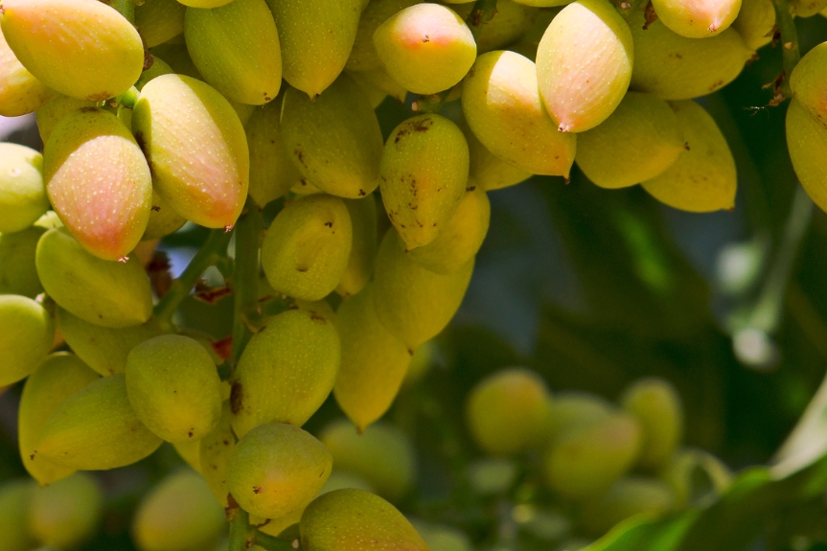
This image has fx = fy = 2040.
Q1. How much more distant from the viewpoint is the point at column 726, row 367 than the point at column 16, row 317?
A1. about 208 millimeters

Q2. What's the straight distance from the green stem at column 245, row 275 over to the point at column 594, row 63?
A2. about 64 millimeters

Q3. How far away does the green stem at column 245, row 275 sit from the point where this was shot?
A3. about 306 millimeters

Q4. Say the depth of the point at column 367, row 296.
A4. about 315 millimeters

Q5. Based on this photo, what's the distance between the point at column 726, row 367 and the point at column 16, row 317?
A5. about 255 millimeters

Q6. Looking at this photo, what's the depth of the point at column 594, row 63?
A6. about 283 millimeters

